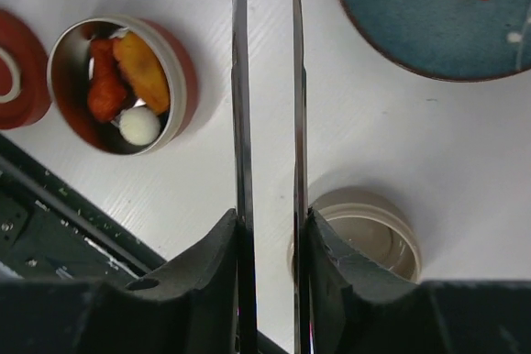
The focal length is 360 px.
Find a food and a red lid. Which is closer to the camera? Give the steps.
Food: at (140, 66), depth ≈ 28.2 cm
Red lid: at (16, 57), depth ≈ 33.2 cm
Depths: 28.2 < 33.2
Closer: food
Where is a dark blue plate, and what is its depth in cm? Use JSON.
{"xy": [427, 24], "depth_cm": 26.5}
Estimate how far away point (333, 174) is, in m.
0.33
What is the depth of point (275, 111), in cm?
32.1
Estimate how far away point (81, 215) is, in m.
0.42
